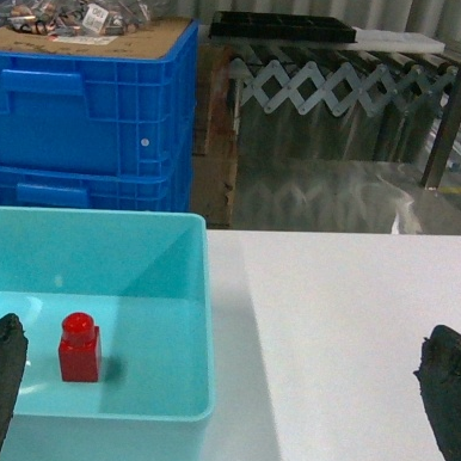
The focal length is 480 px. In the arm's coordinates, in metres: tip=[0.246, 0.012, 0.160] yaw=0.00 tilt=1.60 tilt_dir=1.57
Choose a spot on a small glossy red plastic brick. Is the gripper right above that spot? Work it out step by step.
Small glossy red plastic brick: at (79, 342)
Spot straight below the gripper: below the image
Error right in the image ≈ -0.083 m
Error up in the image ≈ 0.216 m
Image right, in the arm's axes = (cos(yaw), sin(yaw)) = (cos(0.00), sin(0.00)) = (1.000, 0.000)
Image up, in the arm's axes = (-sin(yaw), cos(yaw)) = (0.000, 1.000)
Move = error right · image right + error up · image up = -0.083 · (1.000, 0.000) + 0.216 · (0.000, 1.000) = (-0.083, 0.216) m
Target = tip + move = (0.246, 0.012) + (-0.083, 0.216) = (0.163, 0.228) m
Distance to move = √((-0.083)² + 0.216²) = 0.231 m
Lined up (within 0.02 m)? 0.231 ≥ 0.02, so no
